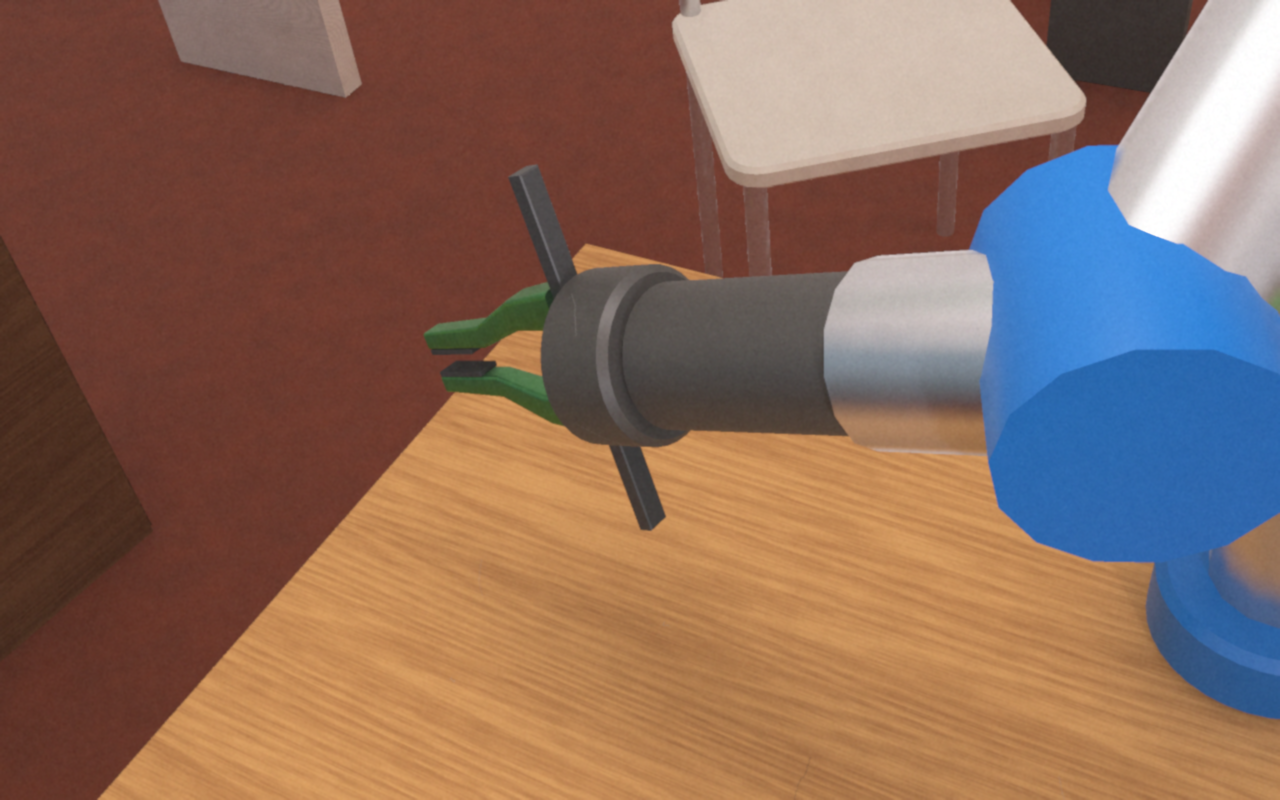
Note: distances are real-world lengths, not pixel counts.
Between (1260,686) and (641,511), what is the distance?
0.813 feet

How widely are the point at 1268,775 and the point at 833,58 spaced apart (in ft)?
4.530

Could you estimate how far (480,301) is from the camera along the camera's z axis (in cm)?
223.4

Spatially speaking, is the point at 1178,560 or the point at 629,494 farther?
the point at 1178,560

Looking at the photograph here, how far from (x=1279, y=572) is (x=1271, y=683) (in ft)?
0.147

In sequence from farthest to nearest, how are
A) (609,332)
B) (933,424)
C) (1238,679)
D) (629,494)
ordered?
(1238,679) → (629,494) → (609,332) → (933,424)

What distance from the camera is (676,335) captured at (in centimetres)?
40.6

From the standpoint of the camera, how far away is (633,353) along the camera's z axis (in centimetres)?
41.6

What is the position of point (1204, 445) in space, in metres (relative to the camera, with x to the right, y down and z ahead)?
(0.125, 0.010, 0.308)

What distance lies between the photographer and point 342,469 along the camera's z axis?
1988 millimetres

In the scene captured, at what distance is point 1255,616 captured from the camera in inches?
20.82

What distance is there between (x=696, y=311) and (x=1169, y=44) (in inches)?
88.39

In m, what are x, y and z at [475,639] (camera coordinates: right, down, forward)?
(-0.072, 0.105, 0.608)

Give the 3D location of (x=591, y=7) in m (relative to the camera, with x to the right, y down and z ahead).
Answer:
(-0.102, -0.822, 2.913)

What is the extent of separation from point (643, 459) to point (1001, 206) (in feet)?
0.547

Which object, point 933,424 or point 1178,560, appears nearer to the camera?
point 933,424

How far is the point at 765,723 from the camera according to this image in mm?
561

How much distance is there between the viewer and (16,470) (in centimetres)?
171.4

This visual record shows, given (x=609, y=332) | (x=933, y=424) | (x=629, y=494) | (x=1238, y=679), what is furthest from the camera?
(x=1238, y=679)

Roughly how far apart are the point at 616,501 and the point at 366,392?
150.1cm

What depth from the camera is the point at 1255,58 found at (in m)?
0.317

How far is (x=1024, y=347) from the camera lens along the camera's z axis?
315 mm

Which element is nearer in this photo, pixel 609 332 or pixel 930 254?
pixel 930 254
